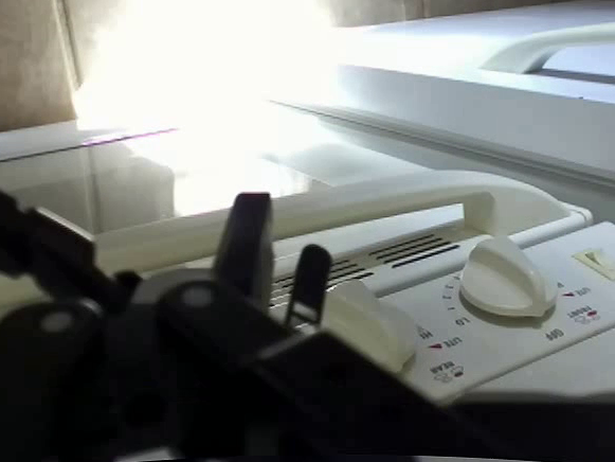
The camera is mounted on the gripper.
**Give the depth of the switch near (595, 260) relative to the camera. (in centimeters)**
45.1 centimeters from the camera.

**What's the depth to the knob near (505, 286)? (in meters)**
Depth: 0.396 meters.

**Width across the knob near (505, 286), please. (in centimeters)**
About 4.8 centimeters across.

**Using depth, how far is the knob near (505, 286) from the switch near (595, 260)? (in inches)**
Close to 3.3 inches.

